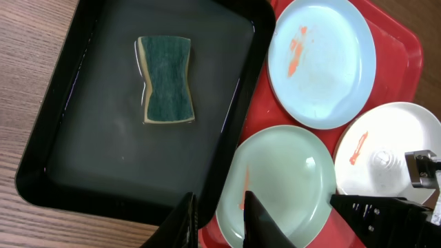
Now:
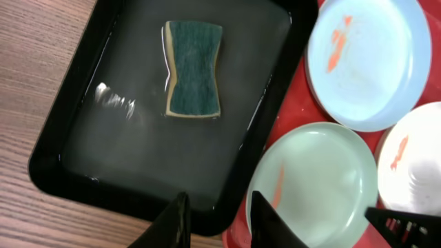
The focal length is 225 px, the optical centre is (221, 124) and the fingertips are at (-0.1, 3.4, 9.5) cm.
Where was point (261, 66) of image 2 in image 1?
[229, 72]
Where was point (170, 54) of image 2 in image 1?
[144, 66]
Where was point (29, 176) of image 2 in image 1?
[17, 189]
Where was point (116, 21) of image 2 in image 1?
[90, 39]
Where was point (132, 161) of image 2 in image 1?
[115, 168]
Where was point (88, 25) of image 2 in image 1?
[65, 43]
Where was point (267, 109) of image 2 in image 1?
[237, 111]
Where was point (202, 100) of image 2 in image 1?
[176, 107]
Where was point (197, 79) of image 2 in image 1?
[170, 88]
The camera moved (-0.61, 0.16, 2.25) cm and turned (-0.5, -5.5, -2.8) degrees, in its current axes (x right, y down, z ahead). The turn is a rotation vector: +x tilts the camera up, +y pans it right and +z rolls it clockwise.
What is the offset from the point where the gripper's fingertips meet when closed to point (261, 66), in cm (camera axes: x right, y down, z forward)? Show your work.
Same point in image 1: (229, 72)
Lens distortion: small
Without the rotation = (229, 72) rotated by (0.5, 5.5, 2.8) degrees = (253, 70)
Parallax in x = 253 − 261 = -8 px, too small to triangulate
Depth by eye ≈ 25.8 cm
Right of the camera = (x − centre x) × depth / focal length = (261 − 221) × 25.8 / 225 = 4.6 cm
Down from the camera = (y − centre y) × depth / focal length = (66 − 124) × 25.8 / 225 = -6.7 cm
Offset = (right, down, depth) − fingertips = (4.6, -6.7, 25.8) − (-0.1, 3.4, 9.5) = (4.7, -10.1, 16.3) cm
Is that point where the fingertips would close? no
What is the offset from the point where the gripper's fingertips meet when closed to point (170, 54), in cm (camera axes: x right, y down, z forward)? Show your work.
Same point in image 1: (144, 66)
Lens distortion: small
Without the rotation = (144, 66) rotated by (0.5, 5.5, 2.8) degrees = (170, 62)
Parallax in y = 62 − 54 = 8 px, too small to triangulate
Depth by eye ≈ 21.6 cm
Right of the camera = (x − centre x) × depth / focal length = (170 − 221) × 21.6 / 225 = -4.9 cm
Down from the camera = (y − centre y) × depth / focal length = (54 − 124) × 21.6 / 225 = -6.7 cm
Offset = (right, down, depth) − fingertips = (-4.9, -6.7, 21.6) − (-0.1, 3.4, 9.5) = (-4.8, -10.1, 12.1) cm
Is that point where the fingertips would close? no
